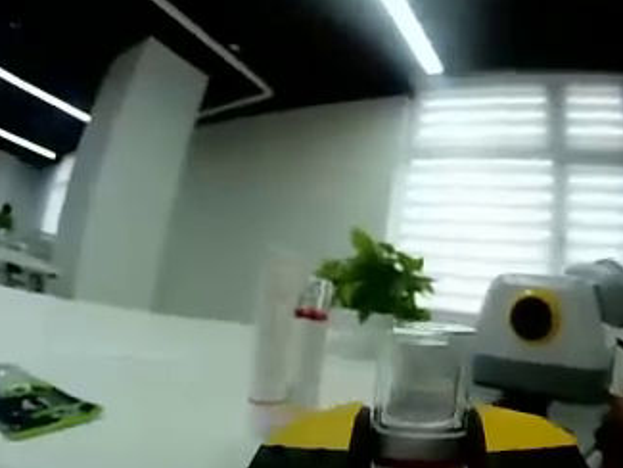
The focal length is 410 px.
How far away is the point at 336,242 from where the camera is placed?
2.952 meters

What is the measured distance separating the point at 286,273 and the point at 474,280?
2.276 metres

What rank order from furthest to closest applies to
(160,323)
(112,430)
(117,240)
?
(117,240), (160,323), (112,430)

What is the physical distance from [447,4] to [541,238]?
5.548 ft

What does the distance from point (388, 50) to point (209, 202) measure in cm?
212.4

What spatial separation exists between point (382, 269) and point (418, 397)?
1.060 m

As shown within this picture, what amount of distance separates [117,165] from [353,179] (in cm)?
176.4

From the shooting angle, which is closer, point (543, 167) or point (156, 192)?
point (543, 167)

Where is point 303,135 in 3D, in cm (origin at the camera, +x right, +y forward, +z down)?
(-8.3, 339.5, -83.1)

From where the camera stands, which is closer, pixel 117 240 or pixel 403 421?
pixel 403 421

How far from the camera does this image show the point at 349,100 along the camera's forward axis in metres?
3.232

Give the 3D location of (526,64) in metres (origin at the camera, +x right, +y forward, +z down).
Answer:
(1.531, 2.506, -1.277)

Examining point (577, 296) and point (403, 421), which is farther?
point (577, 296)

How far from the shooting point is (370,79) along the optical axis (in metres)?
3.175

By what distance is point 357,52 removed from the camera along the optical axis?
2971 millimetres

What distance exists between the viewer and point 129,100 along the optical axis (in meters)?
2.687

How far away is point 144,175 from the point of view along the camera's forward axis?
2844 millimetres

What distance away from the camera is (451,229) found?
2.575 metres

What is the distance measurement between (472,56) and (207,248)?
279.3 cm

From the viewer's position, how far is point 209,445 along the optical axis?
0.314m

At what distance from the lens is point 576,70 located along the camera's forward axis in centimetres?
227.5

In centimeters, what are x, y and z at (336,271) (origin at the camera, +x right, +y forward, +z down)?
(7.6, 126.0, 11.6)

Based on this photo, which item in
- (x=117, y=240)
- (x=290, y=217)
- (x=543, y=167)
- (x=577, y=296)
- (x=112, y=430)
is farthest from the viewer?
(x=290, y=217)
